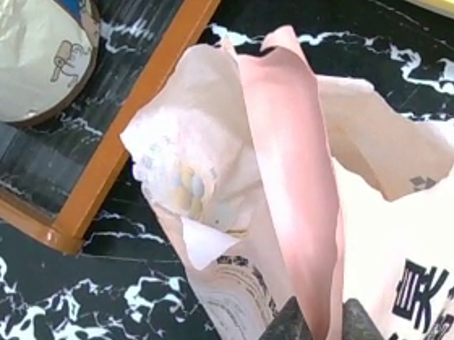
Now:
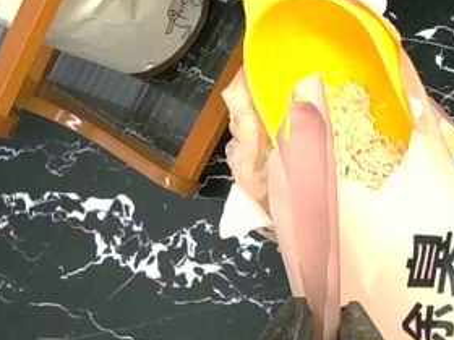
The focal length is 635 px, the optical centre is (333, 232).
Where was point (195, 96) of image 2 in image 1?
[79, 148]
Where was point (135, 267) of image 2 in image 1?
[6, 334]
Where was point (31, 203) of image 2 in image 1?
out of view
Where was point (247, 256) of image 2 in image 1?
[137, 318]
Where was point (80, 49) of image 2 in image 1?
out of view
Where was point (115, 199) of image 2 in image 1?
out of view
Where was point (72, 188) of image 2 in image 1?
out of view
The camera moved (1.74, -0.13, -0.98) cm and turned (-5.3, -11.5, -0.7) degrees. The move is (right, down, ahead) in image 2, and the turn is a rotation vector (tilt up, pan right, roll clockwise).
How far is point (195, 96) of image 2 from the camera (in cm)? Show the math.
Same point in image 1: (79, 148)
Lens distortion: small
Without the rotation = (79, 148) rotated by (5.3, 11.5, 0.7) degrees = (216, 91)
Shift in x = 216 − 195 = 21 px
Pixels from centre = 216 − 333 = -117 px
Depth = (focal length × move right − pixels from centre × move ahead) / shift = (635 × 1.74 − (-117) × (-0.98)) / 21 = (1104.9 − 114.66) / 21 = 990.24 / 21 = 47.2 cm
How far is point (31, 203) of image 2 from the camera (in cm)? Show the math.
Same point in image 1: out of view, so can't triangulate
Depth ≈ 52.8 cm
